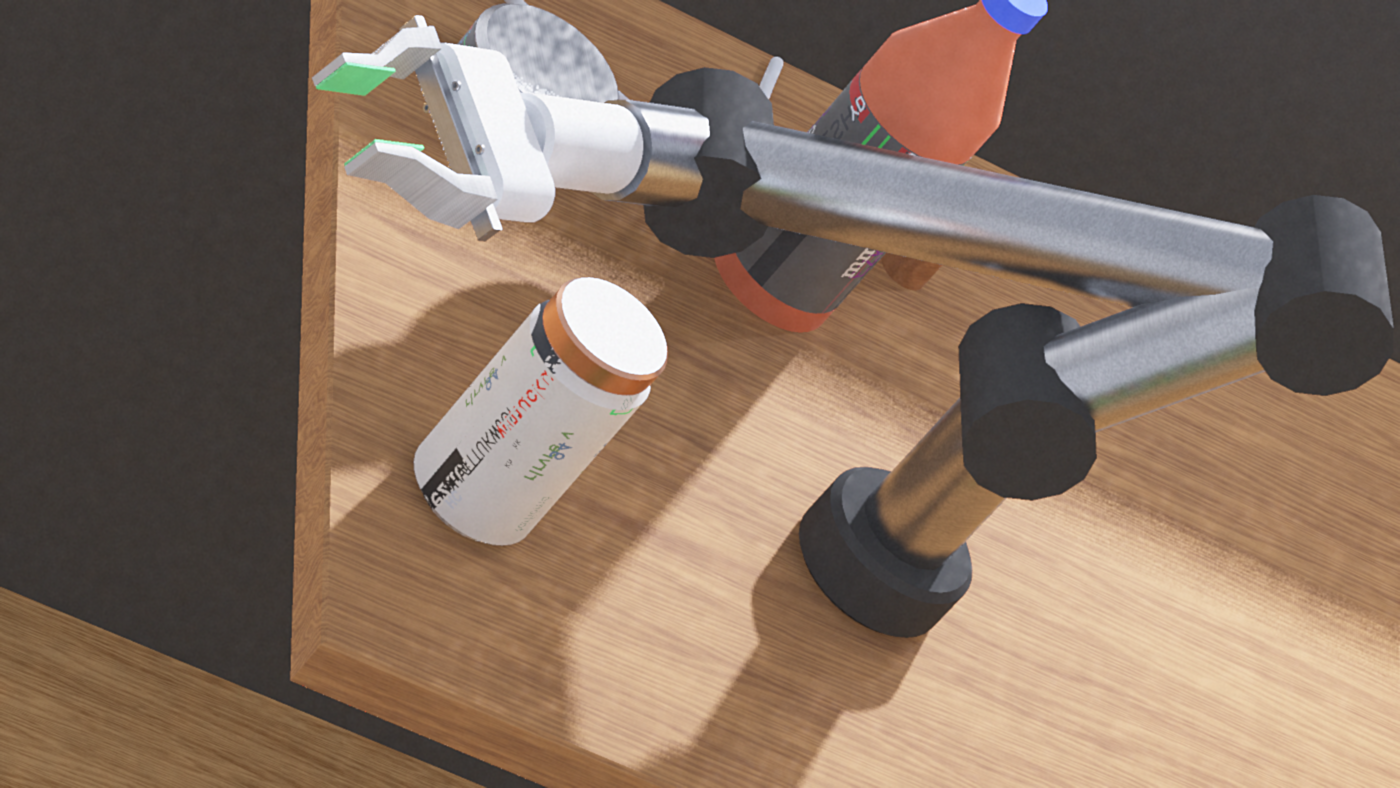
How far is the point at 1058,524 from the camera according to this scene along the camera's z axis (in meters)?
2.682

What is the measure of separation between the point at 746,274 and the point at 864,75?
0.124m

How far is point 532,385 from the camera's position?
2341 millimetres

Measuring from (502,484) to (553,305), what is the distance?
0.089m

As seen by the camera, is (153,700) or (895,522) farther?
(153,700)

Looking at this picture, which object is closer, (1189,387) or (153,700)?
(1189,387)

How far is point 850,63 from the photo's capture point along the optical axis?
10.468 ft

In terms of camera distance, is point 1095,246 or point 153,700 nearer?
point 1095,246

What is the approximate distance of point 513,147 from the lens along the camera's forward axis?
2.430m

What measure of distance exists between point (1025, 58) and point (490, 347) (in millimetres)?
772

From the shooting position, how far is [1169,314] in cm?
244.0

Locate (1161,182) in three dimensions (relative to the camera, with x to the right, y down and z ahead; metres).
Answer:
(0.285, -0.131, 3.264)

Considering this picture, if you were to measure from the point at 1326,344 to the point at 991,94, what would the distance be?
0.247 metres

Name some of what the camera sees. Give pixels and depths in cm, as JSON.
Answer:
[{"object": "bottle", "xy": [898, 110], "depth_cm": 256.8}]

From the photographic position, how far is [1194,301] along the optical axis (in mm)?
2438

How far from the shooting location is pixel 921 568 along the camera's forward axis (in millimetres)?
2524

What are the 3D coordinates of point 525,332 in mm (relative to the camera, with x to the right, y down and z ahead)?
(-78, -27, 2348)

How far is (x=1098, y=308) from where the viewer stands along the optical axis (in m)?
2.839
